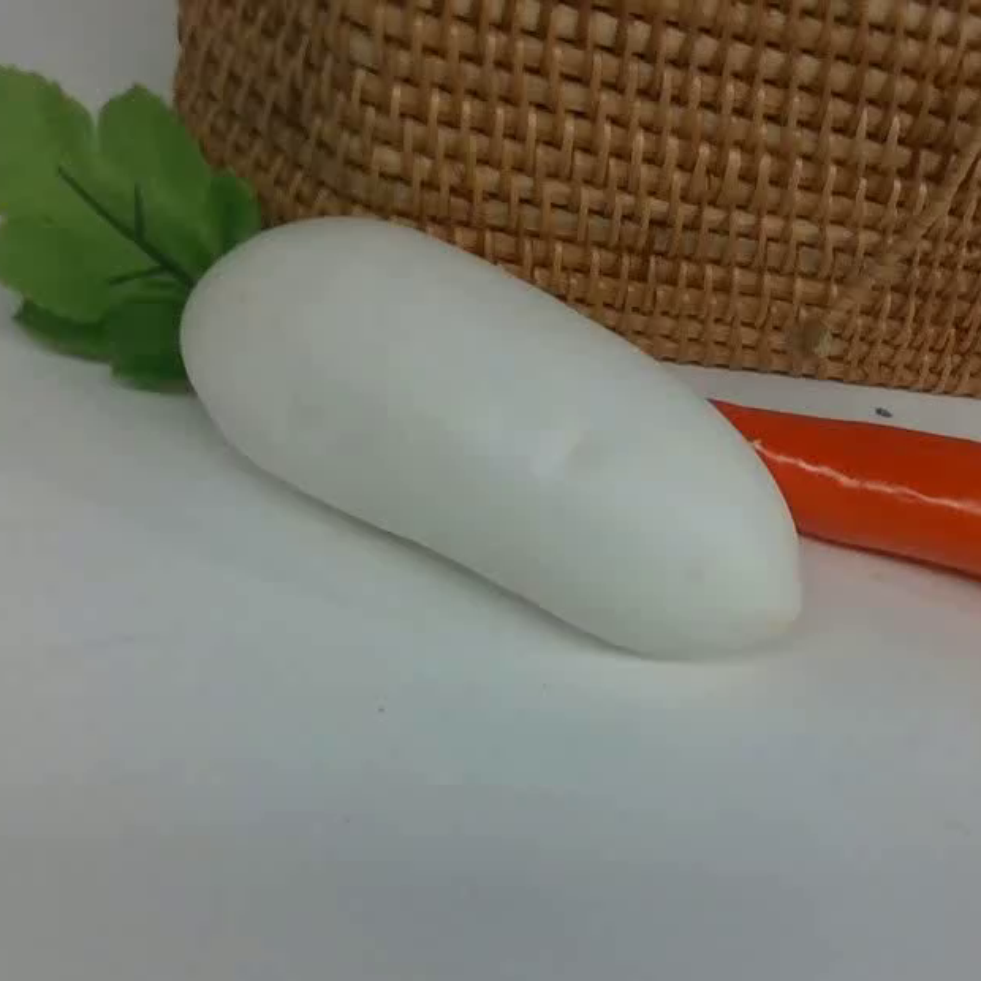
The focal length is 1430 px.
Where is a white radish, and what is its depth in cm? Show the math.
Location: (423, 393)
Opposite edges: (201, 282), (799, 576)
Span in the image = sqrt((799 - 201)**2 + (576 - 282)**2) = 666 px
Actual span ~ 12.7 cm
Depth = focal length * actual span / span in the image = 1430 * 12.7 / 666 = 27.3 cm
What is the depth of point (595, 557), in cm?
26.5
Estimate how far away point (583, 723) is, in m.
0.26
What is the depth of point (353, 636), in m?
0.26
